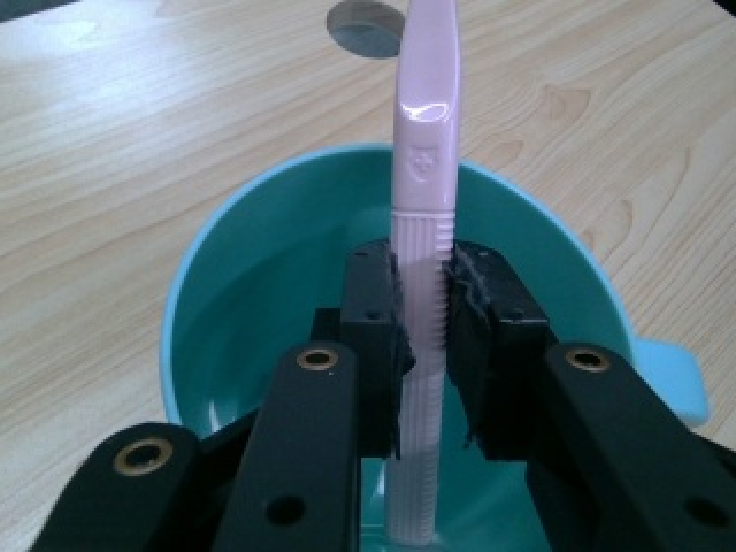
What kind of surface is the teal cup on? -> A light wood-grain tabletop
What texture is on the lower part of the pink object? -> Raised ridges
Could you estimate how far point <226, 109> is from the camera? -> The depth is 23.3 centimetres.
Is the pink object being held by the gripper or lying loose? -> It is held between the gripper's two jaws.
Looking at this photo, what's the depth of the toothbrush seen at <424, 231>? -> Around 9.2 centimetres.
